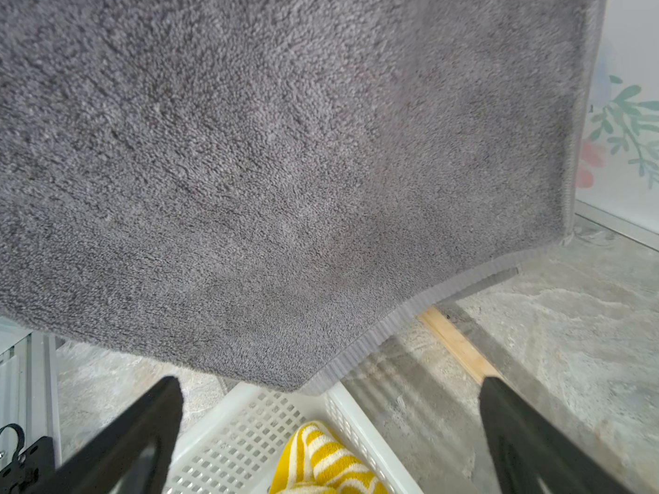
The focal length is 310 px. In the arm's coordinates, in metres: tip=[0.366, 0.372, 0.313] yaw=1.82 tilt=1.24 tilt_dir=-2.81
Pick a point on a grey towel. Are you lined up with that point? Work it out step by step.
Grey towel: at (240, 140)
Where the gripper would land if it went straight down: (398, 479)
Gap right in the picture ≈ -0.028 m
Gap up in the picture ≈ 0.072 m
Picture right, in the arm's axes = (cos(yaw), sin(yaw)) = (cos(1.82), sin(1.82)) = (-0.247, 0.969)
Picture up, in the arm's axes = (-sin(yaw), cos(yaw)) = (-0.969, -0.247)
Move = gap right · picture right + gap up · picture up = -0.028 · (-0.247, 0.969) + 0.072 · (-0.969, -0.247) = (-0.063, -0.045) m
Goal = tip + move = (0.366, 0.372) + (-0.063, -0.045) = (0.303, 0.327) m
Distance to move = √((-0.063)² + (-0.045)²) = 0.077 m
Lined up (within 0.02 m)? 0.077 ≥ 0.02, so no
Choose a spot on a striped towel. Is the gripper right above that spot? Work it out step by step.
Striped towel: at (318, 467)
Where the gripper would land if it went straight down: (398, 479)
Gap right in the picture ≈ -0.071 m
Gap up in the picture ≈ 0.012 m
Picture right, in the arm's axes = (cos(yaw), sin(yaw)) = (cos(1.82), sin(1.82)) = (-0.247, 0.969)
Picture up, in the arm's axes = (-sin(yaw), cos(yaw)) = (-0.969, -0.247)
Move = gap right · picture right + gap up · picture up = -0.071 · (-0.247, 0.969) + 0.012 · (-0.969, -0.247) = (0.006, -0.072) m
Goal = tip + move = (0.366, 0.372) + (0.006, -0.072) = (0.372, 0.300) m
Distance to move = √(0.006² + (-0.072)²) = 0.072 m
Lined up (within 0.02 m)? 0.072 ≥ 0.02, so no
